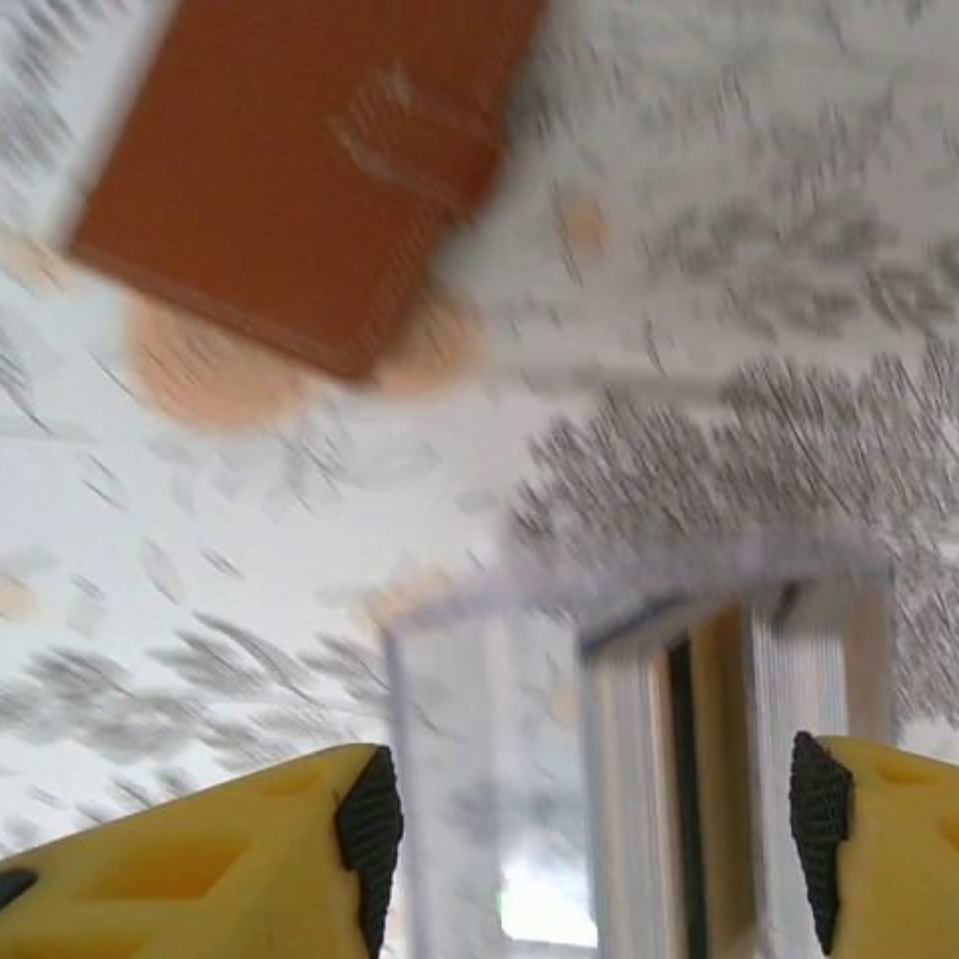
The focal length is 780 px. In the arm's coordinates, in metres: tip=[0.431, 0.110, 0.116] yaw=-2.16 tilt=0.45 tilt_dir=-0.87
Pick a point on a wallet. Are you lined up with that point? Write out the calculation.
Wallet: at (294, 160)
Where the gripper would land: (537, 621)
Offset right in the image ~ -0.051 m
Offset up in the image ~ 0.103 m
Image right, in the arm's axes = (cos(yaw), sin(yaw)) = (cos(-2.16), sin(-2.16)) = (-0.556, -0.831)
Image up, in the arm's axes = (-sin(yaw), cos(yaw)) = (0.831, -0.556)
Move = offset right * image right + offset up * image up = -0.051 * (-0.556, -0.831) + 0.103 * (0.831, -0.556) = (0.114, -0.015) m
Target = tip + move = (0.431, 0.110) + (0.114, -0.015) = (0.545, 0.095) m
Distance to move = sqrt(0.114**2 + (-0.015)**2) = 0.115 m
Lined up (within 0.02 m)? 0.115 >= 0.02, so no
